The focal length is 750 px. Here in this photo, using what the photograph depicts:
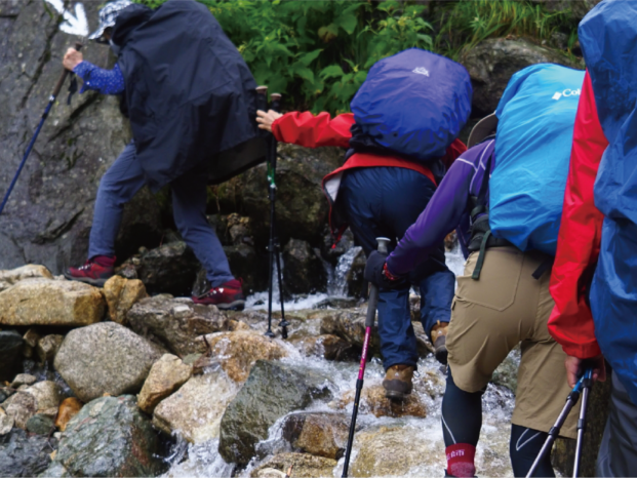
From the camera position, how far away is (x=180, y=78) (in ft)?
20.0

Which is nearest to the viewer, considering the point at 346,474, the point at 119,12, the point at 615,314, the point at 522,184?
the point at 615,314

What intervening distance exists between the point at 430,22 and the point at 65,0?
4476mm

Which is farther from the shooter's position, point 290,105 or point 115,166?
point 290,105

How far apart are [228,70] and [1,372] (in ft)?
9.85

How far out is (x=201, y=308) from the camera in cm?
620

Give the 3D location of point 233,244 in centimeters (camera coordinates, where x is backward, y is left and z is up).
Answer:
(-812, 90, -6)

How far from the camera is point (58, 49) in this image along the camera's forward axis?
8526 millimetres

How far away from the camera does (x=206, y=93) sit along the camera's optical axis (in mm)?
6039

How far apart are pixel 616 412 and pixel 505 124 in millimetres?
1170

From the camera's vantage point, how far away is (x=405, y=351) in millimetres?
4555

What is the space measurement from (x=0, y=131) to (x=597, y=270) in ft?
24.8

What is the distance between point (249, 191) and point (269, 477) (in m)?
4.30

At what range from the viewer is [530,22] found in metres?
9.18

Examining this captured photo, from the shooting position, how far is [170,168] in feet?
20.0

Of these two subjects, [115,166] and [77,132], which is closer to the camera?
[115,166]

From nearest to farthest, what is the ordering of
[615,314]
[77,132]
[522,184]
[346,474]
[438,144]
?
[615,314], [522,184], [346,474], [438,144], [77,132]

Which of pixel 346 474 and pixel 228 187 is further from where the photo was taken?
pixel 228 187

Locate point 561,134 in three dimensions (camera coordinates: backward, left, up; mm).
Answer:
(-2581, -851, 365)

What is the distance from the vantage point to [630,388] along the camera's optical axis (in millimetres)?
1968

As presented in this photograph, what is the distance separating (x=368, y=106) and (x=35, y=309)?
11.0 ft

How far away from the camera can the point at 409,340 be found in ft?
15.0

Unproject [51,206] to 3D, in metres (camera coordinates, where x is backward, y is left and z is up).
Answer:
(-7.85, 2.69, 0.33)
